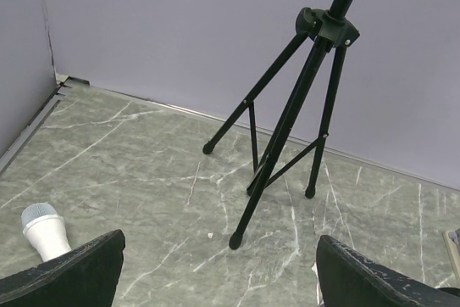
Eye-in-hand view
Along the tool axis, the black tripod stand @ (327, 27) sits beyond the tool tip by 29 centimeters.
The side-to-side move that centers the gripper on the white cylinder @ (44, 229) is 23 centimeters to the left.
The axial distance from the jaws to the white cylinder @ (44, 229) is 15 centimeters.
Aligning the TCP with the black tripod stand requires a shift to the right.
